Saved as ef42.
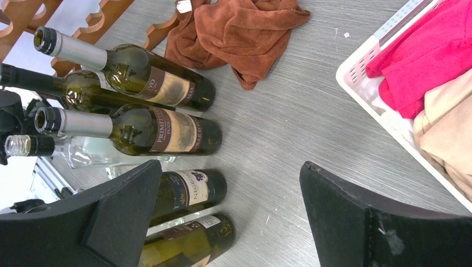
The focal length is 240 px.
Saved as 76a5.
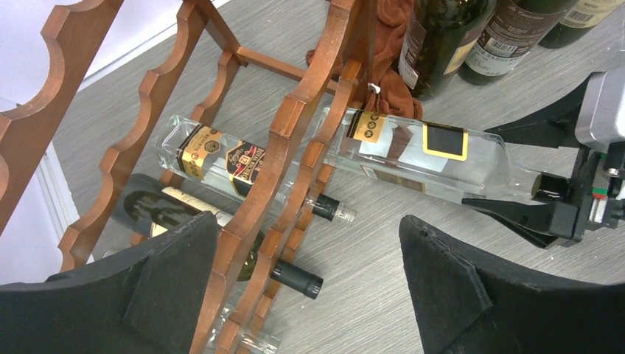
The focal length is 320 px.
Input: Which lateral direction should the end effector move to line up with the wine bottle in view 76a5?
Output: Right.
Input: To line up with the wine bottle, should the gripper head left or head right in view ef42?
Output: Left.
